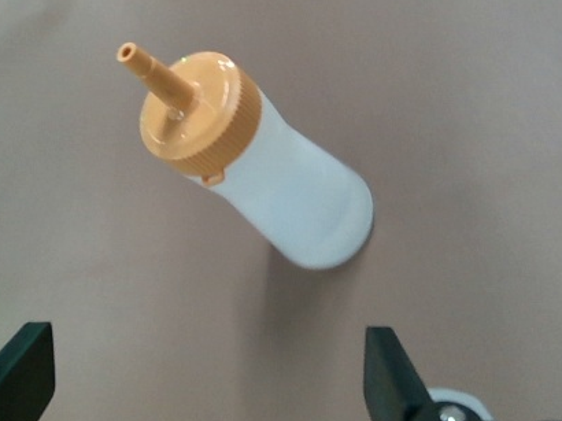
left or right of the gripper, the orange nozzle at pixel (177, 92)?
Left

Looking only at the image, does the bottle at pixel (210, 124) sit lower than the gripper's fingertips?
No

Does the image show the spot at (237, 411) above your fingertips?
No

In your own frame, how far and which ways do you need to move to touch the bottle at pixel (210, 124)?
Left 0.004 m, up 0.061 m, forward 0.057 m

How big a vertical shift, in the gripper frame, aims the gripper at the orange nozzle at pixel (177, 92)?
Up 0.074 m

